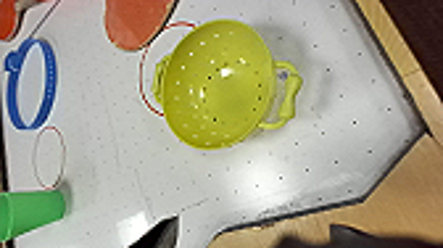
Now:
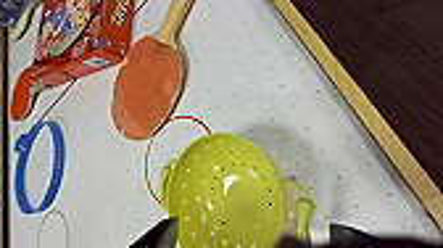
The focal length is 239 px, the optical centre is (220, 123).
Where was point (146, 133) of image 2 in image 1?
[141, 42]
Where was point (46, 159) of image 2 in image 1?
[37, 77]
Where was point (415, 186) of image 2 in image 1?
[398, 66]
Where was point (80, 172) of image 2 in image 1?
[73, 88]
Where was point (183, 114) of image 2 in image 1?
[179, 21]
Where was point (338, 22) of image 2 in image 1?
out of view
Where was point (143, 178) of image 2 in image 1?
[138, 88]
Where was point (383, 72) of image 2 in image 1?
hidden
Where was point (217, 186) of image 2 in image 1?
[210, 85]
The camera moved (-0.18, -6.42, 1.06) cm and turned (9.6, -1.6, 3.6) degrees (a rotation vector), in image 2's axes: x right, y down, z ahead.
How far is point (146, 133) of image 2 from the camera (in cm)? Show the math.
Match in image 1: (141, 42)
Lens distortion: small
With the camera's turn undone = (141, 42) rotated by (-9.6, 1.6, -3.6) degrees = (148, 90)
Shift in y = 90 - 133 = -43 px
Pixels from centre = 90 - 123 = -33 px
Depth = (focal length * move down - pixels from centre * move ahead) / shift = (239 * (-6.42) - (-33) * 1.06) / (-43) = (-1534.38 - (-34.98)) / (-43) = -1499.4 / (-43) = 34.9 cm
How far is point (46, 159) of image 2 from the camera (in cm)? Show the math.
Match in image 1: (37, 77)
Lens distortion: small
With the camera's turn undone = (37, 77) rotated by (-9.6, 1.6, -3.6) degrees = (49, 129)
Shift in y = 129 - 159 = -30 px
Pixels from centre = 129 - 123 = 6 px
Depth = (focal length * move down - pixels from centre * move ahead) / shift = (239 * (-6.42) - 6 * 1.06) / (-30) = (-1534.38 - 6.36) / (-30) = -1540.74 / (-30) = 51.4 cm
